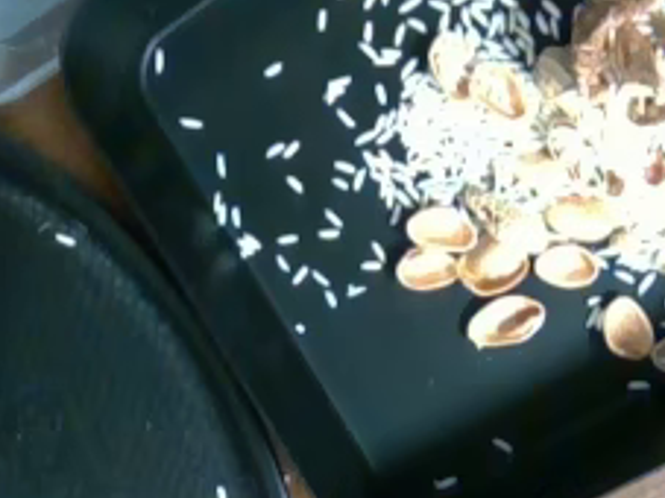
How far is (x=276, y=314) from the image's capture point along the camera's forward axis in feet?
0.974

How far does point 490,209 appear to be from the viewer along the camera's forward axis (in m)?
0.285

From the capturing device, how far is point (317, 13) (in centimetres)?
29.0

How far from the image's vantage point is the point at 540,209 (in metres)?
0.283

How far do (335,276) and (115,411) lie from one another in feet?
0.279

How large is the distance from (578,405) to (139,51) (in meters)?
0.171

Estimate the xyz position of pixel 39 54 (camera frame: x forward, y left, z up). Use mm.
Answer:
(299, 92, 61)

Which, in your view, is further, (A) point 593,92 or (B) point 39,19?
(B) point 39,19

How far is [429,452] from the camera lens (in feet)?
0.964

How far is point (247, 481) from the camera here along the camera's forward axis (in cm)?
29.9

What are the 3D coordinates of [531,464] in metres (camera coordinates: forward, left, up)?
(0.288, -0.059, -0.065)

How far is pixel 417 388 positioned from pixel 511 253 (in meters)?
0.049

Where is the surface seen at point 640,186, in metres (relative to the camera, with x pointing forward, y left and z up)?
(0.279, -0.085, 0.017)

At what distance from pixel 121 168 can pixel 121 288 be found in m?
0.038

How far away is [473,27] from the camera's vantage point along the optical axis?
28.4cm

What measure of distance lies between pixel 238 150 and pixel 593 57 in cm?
10.4

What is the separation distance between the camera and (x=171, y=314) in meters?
0.295

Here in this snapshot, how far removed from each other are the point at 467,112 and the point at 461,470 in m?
0.107

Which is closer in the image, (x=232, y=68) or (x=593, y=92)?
(x=593, y=92)

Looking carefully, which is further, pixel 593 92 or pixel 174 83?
pixel 174 83

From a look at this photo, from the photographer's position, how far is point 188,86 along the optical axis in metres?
0.296
